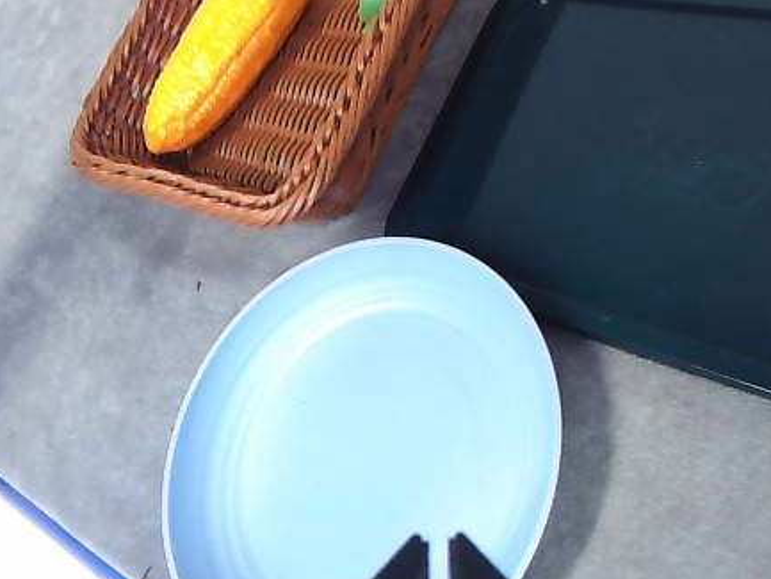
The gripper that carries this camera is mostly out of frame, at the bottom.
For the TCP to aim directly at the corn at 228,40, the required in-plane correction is 111 millimetres left and 78 millimetres up.
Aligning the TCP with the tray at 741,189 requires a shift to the right.
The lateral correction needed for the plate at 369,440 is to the left.
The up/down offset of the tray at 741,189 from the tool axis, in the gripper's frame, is 22 millimetres up.
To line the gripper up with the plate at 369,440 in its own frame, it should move 30 millimetres left and 93 millimetres down.
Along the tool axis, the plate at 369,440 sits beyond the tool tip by 224 millimetres.
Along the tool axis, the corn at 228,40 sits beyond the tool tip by 364 millimetres.
